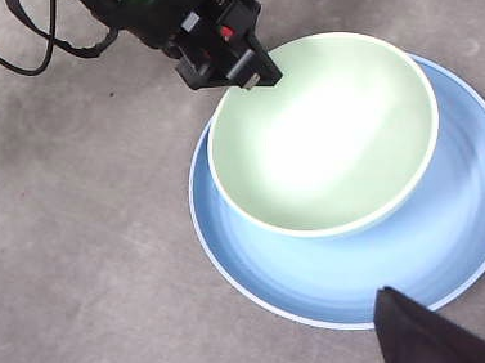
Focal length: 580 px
If this photo were flipped top-to-bottom, on which side would the plate at pixel [458, 233] appear, right or left?
=> Right
If this photo were rotated 90 degrees clockwise, would the plate at pixel [458, 233] end up nearer the bottom or top?
=> Bottom
